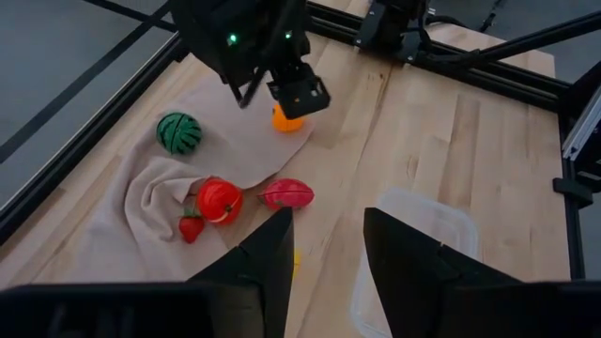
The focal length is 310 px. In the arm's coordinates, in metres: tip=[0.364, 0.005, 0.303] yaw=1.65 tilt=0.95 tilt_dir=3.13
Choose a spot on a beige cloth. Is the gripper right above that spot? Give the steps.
Beige cloth: pixel (134, 249)
Where the gripper would land: (280, 331)
Gap right in the picture ≈ -0.187 m
Gap up in the picture ≈ 0.086 m
Picture right, in the arm's axes = (cos(yaw), sin(yaw)) = (cos(1.65), sin(1.65)) = (-0.079, 0.997)
Picture up, in the arm's axes = (-sin(yaw), cos(yaw)) = (-0.997, -0.079)
Move = gap right × picture right + gap up × picture up = -0.187 × (-0.079, 0.997) + 0.086 × (-0.997, -0.079) = (-0.071, -0.193) m
New position = tip + move = (0.364, 0.005) + (-0.071, -0.193) = (0.293, -0.188) m
Length of the move = √((-0.071)² + (-0.193)²) = 0.206 m
Lined up (within 0.02 m)? 0.206 ≥ 0.02, so no
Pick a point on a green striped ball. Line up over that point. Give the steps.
Green striped ball: pixel (178, 128)
Where the gripper would land: (280, 331)
Gap right in the picture ≈ -0.158 m
Gap up in the picture ≈ 0.248 m
Picture right, in the arm's axes = (cos(yaw), sin(yaw)) = (cos(1.65), sin(1.65)) = (-0.079, 0.997)
Picture up, in the arm's axes = (-sin(yaw), cos(yaw)) = (-0.997, -0.079)
Move = gap right × picture right + gap up × picture up = -0.158 × (-0.079, 0.997) + 0.248 × (-0.997, -0.079) = (-0.235, -0.177) m
New position = tip + move = (0.364, 0.005) + (-0.235, -0.177) = (0.129, -0.172) m
Length of the move = √((-0.235)² + (-0.177)²) = 0.294 m
Lined up before moving (within 0.02 m)? 0.294 ≥ 0.02, so no
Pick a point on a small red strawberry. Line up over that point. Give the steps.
Small red strawberry: pixel (191, 222)
Where the gripper would land: (280, 331)
Gap right in the picture ≈ -0.123 m
Gap up in the picture ≈ 0.122 m
Picture right, in the arm's axes = (cos(yaw), sin(yaw)) = (cos(1.65), sin(1.65)) = (-0.079, 0.997)
Picture up, in the arm's axes = (-sin(yaw), cos(yaw)) = (-0.997, -0.079)
Move = gap right × picture right + gap up × picture up = -0.123 × (-0.079, 0.997) + 0.122 × (-0.997, -0.079) = (-0.112, -0.132) m
New position = tip + move = (0.364, 0.005) + (-0.112, -0.132) = (0.252, -0.127) m
Length of the move = √((-0.112)² + (-0.132)²) = 0.173 m
Lined up before moving (within 0.02 m)? 0.173 ≥ 0.02, so no
